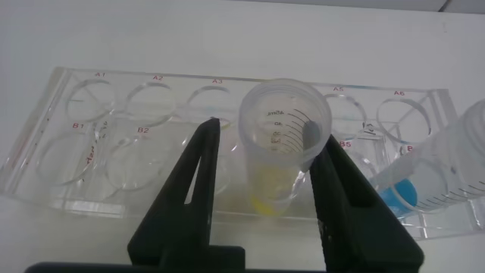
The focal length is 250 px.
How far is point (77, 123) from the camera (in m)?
0.211
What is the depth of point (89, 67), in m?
0.238
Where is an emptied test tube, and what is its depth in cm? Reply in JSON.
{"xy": [285, 116], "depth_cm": 12.6}
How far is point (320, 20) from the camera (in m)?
0.279
